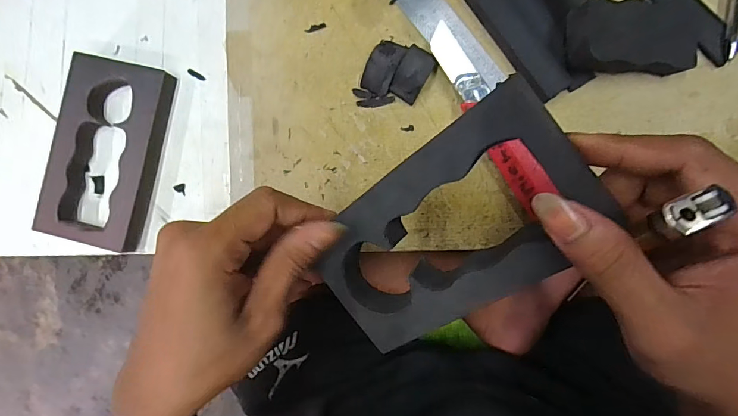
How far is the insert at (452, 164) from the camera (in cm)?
20.1
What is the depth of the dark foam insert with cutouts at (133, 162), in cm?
32.2
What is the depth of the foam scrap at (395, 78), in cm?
30.1
